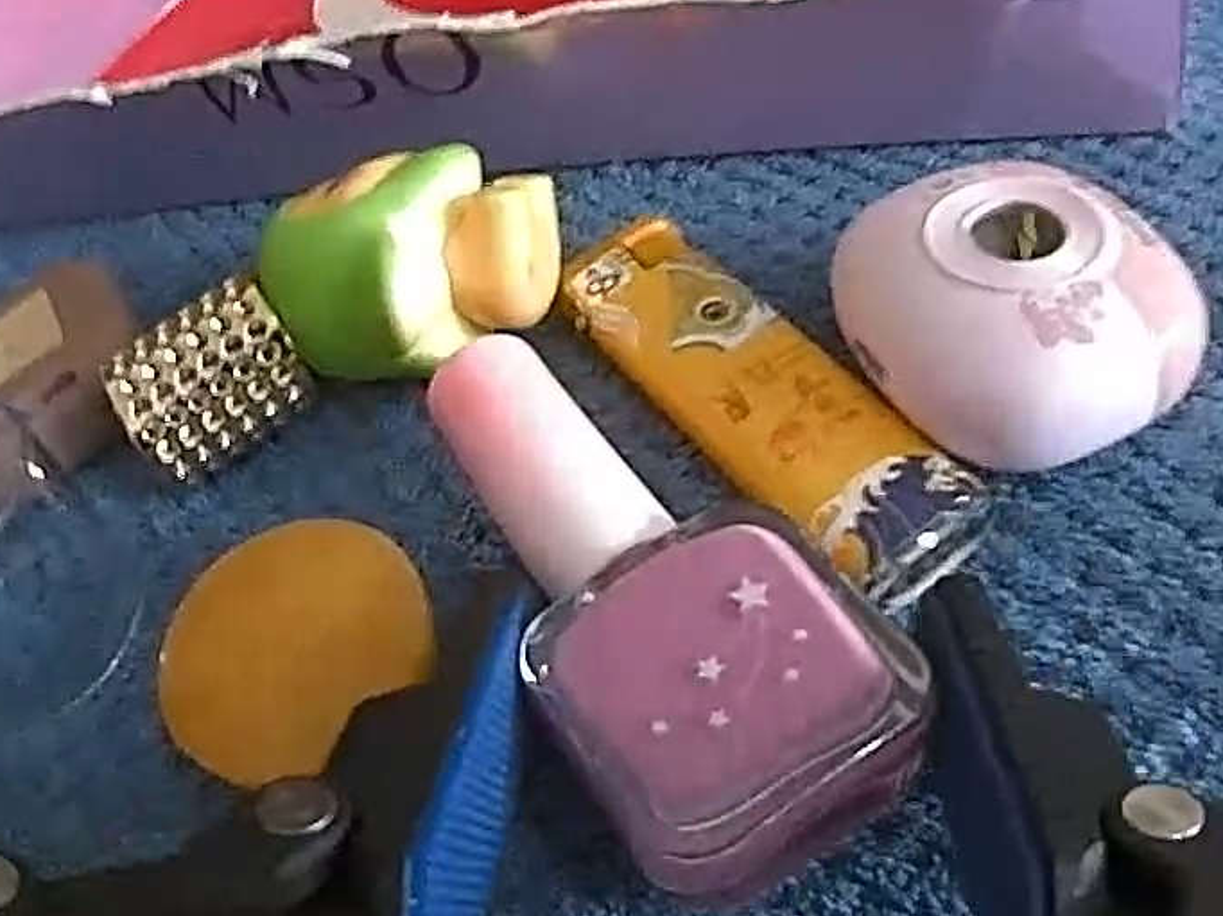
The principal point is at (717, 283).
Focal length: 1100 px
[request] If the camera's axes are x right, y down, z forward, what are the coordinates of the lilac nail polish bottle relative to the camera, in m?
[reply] (-0.002, 0.034, 0.103)
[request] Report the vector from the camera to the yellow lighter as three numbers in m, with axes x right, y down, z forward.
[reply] (0.007, 0.011, 0.150)
